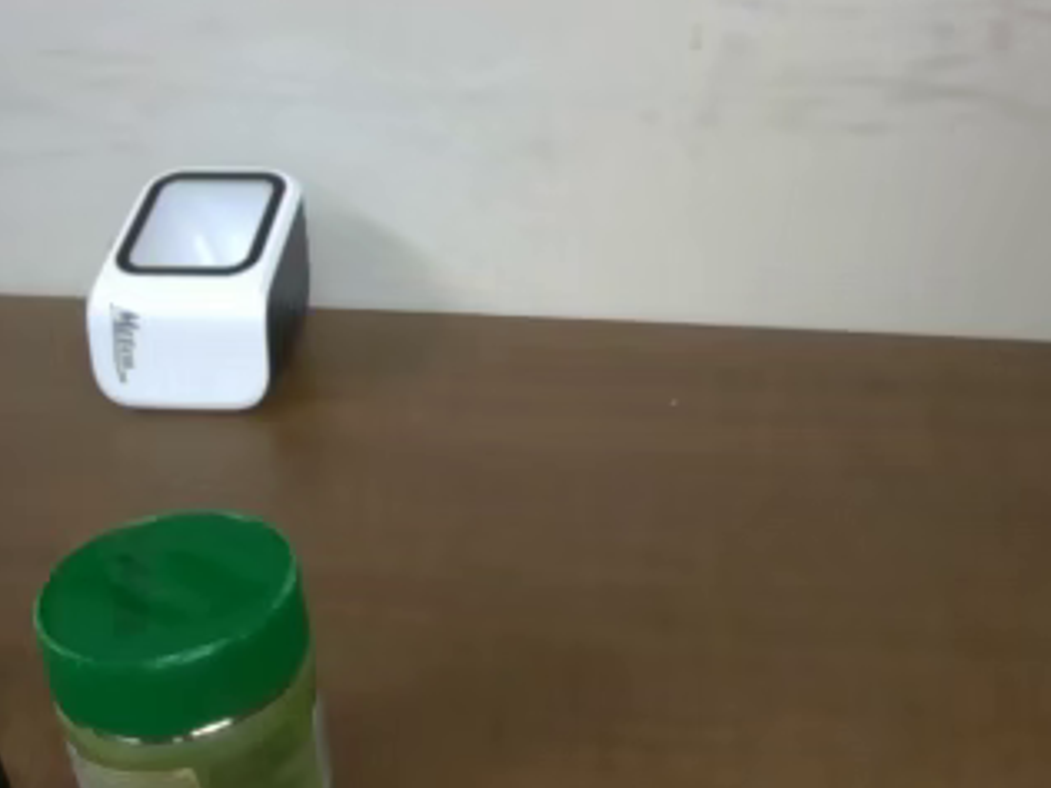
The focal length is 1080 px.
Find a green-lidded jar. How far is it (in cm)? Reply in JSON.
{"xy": [171, 613], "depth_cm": 26.2}
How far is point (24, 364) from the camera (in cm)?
59.6
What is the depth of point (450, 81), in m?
0.588
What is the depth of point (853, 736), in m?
0.340
